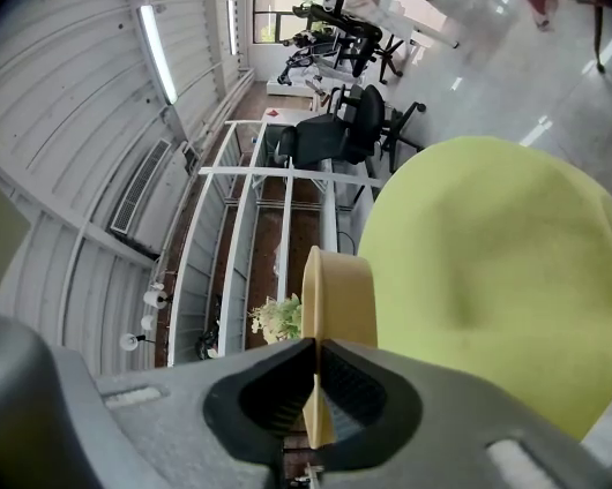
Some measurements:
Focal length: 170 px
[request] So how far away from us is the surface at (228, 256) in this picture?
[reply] The depth is 2.12 meters.
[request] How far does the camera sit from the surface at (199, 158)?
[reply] That's 2.66 meters.
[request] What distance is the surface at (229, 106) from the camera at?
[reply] I'd estimate 3.43 meters.
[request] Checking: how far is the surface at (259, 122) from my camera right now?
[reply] The camera is 2.32 meters from the surface at (259, 122).
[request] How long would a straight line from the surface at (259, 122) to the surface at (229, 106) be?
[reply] Straight line: 2.14 meters.
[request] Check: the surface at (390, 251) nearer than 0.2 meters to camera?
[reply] no
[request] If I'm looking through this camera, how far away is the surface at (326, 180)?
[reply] The depth is 1.91 meters.
